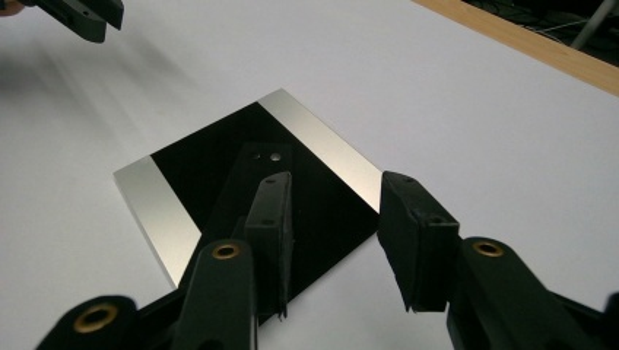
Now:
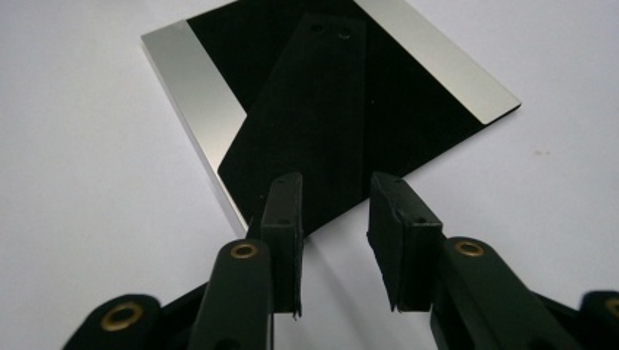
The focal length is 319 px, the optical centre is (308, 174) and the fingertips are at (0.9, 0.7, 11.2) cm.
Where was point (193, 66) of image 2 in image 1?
[156, 194]
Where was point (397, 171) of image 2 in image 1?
[321, 268]
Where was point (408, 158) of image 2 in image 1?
[328, 257]
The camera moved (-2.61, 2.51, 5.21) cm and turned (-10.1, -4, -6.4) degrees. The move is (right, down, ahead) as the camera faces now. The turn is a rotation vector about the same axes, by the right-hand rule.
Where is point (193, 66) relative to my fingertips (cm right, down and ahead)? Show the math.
Same point in image 1: (156, 194)
Lens distortion: small
With the camera's turn undone = (156, 194) rotated by (10.1, 4, 6.4) degrees = (183, 122)
Parallax in y = 122 - 66 = 56 px
Pixels from centre = 122 - 174 = -52 px
Depth = (focal length * move down - pixels from centre * move ahead) / parallax = (319 * 2.51 - (-52) * 5.21) / 56 = (800.69 - (-270.92)) / 56 = 1071.61 / 56 = 19.1 cm
Right of the camera ≈ -7.0 cm
Down from the camera ≈ -6.6 cm
From the fingertips = (right, down, depth) - fingertips = (-7.0, -6.6, 19.1) - (0.9, 0.7, 11.2) = (-7.9, -7.3, 7.9) cm
If I closed now, would that point be between the fingertips? no
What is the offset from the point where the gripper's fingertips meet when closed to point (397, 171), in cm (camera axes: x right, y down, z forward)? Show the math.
Same point in image 1: (321, 268)
Lens distortion: small
With the camera's turn undone = (321, 268) rotated by (10.1, 4, 6.4) degrees = (335, 212)
Parallax in x = 335 - 397 = -62 px
Pixels from centre = 335 - 308 = 27 px
Depth = (focal length * move right - pixels from centre * move ahead) / parallax = (319 * (-2.61) - 27 * 5.21) / (-62) = (-832.59 - 140.67) / (-62) = -973.26 / (-62) = 15.7 cm
Right of the camera = (x - centre x) * depth / focal length = (397 - 308) * 15.7 / 319 = 4.4 cm
Down from the camera = (y - centre y) * depth / focal length = (171 - 174) * 15.7 / 319 = -0.1 cm
From the fingertips = (right, down, depth) - fingertips = (4.4, -0.1, 15.7) - (0.9, 0.7, 11.2) = (3.5, -0.8, 4.5) cm
If I closed now, would that point be between the fingertips? no
